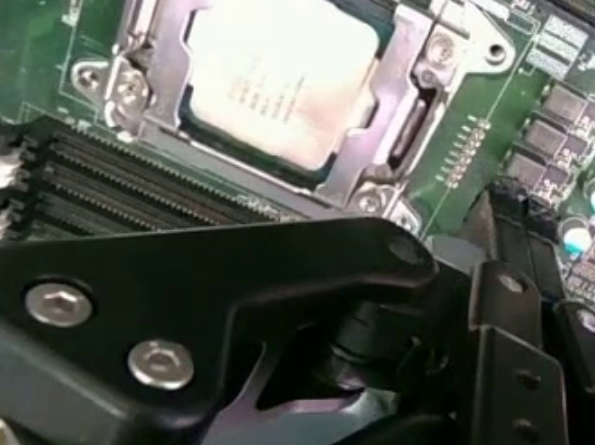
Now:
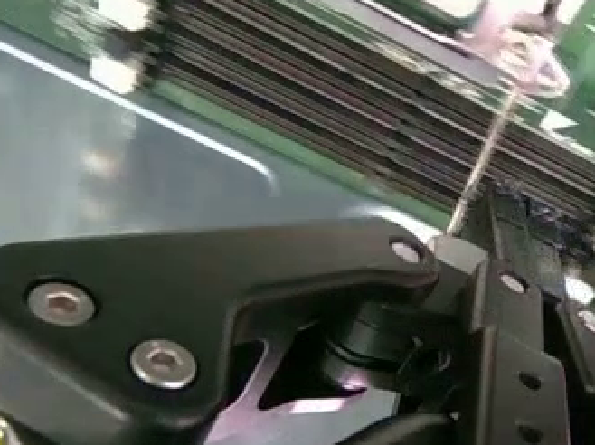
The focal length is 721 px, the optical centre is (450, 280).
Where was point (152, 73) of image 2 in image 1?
[19, 229]
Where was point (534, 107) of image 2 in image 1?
hidden
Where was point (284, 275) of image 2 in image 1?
on the gripper
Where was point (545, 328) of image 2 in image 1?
on the gripper
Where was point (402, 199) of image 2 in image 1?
hidden
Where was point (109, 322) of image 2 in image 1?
on the gripper
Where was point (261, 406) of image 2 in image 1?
on the gripper
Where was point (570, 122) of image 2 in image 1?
hidden
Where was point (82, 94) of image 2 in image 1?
out of view
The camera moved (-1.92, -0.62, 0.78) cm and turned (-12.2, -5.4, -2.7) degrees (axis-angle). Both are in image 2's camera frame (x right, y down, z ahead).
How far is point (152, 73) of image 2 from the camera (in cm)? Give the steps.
Match in image 1: (19, 229)
Lens distortion: small
Without the rotation = (19, 229) rotated by (12.2, 5.4, 2.7) degrees = (98, 58)
Shift in x = 98 - 152 = -54 px
Pixels from centre = 98 - 450 = -352 px
Depth = (focal length · move right - pixels from centre · move ahead) / shift = (721 · (-1.92) - (-352) · 0.78) / (-54) = (-1384.32 - (-274.56)) / (-54) = -1109.76 / (-54) = 20.6 cm
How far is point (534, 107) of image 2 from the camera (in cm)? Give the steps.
Match in image 1: hidden, so can't triangulate
Estimated depth ≈ 20.2 cm
